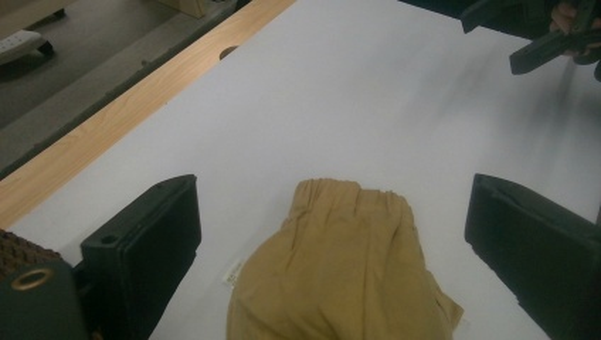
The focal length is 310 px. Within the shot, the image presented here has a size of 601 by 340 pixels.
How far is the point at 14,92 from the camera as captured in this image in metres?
1.343

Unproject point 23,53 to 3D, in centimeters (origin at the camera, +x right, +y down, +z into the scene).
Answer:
(-125.1, -52.8, 137.8)

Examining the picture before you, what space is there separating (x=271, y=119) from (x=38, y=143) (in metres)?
1.249

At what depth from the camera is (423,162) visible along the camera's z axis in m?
0.352

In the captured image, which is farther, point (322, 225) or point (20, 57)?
point (20, 57)

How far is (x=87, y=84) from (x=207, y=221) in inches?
55.34

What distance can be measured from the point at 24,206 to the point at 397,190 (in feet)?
1.430

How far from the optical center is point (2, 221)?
0.352 m

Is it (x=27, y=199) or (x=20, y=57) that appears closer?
(x=27, y=199)

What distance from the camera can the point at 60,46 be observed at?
59.74 inches

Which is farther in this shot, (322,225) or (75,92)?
(75,92)

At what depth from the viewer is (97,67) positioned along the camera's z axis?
1.417m

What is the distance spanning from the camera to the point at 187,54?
1.667ft

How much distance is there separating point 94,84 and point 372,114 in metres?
1.424

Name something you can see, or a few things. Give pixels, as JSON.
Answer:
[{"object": "garment", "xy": [340, 269]}]

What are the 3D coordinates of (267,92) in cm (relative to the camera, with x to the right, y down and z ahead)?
(-4.7, -10.7, 42.5)

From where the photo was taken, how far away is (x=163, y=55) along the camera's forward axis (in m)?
1.439

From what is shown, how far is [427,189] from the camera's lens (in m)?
0.334
